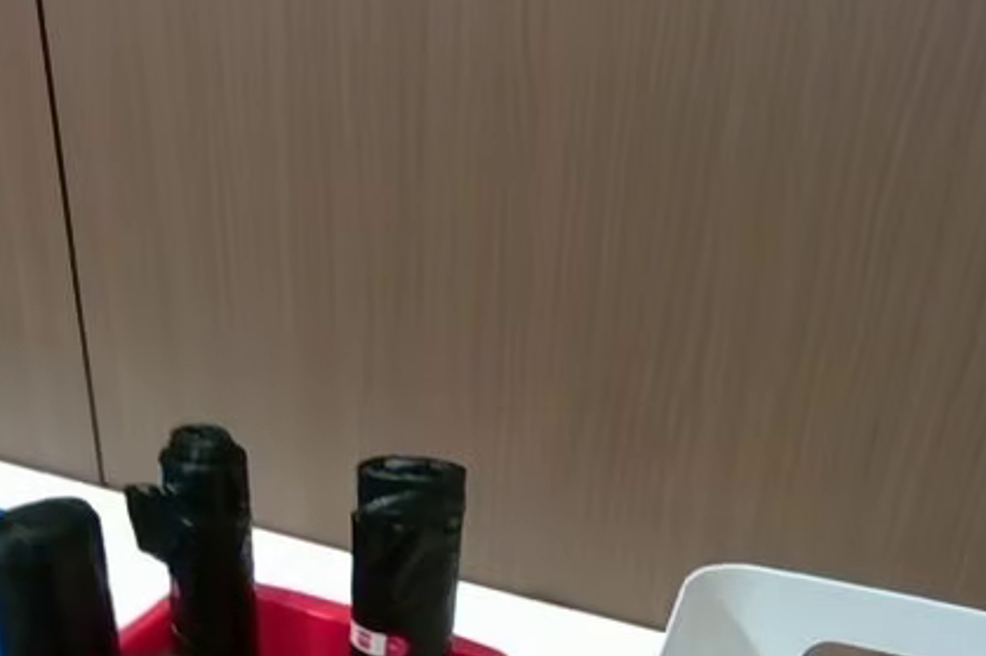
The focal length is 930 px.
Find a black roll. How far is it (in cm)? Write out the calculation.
Pixel: (410, 497)
Edges: (353, 632), (451, 641)
Size in the image = √((451 - 353)² + (641 - 632)²) = 98 px
Real size ≈ 4.2 cm
Depth = focal length · real size / size in the image = 930 · 4.2 / 98 = 39.9 cm
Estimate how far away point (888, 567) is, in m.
0.507
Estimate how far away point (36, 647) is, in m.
0.328
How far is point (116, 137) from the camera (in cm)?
59.8
